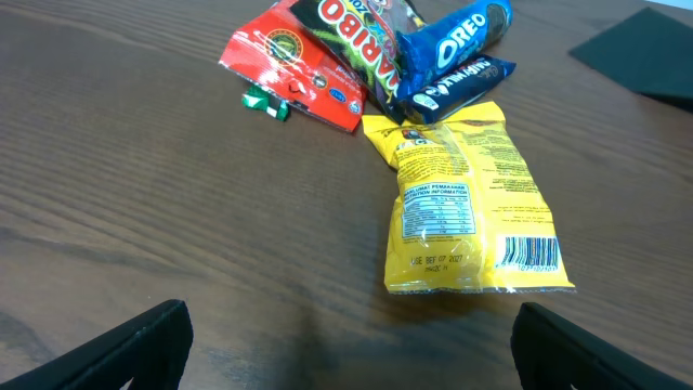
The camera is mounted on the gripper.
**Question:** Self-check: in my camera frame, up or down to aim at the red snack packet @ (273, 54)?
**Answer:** Up

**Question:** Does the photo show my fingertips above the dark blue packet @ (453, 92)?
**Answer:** No

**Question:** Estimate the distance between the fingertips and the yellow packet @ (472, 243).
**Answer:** 11.9 cm

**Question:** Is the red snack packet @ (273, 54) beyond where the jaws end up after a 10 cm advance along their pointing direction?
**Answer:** Yes

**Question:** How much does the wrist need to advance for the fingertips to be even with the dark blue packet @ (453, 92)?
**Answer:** 21.9 cm

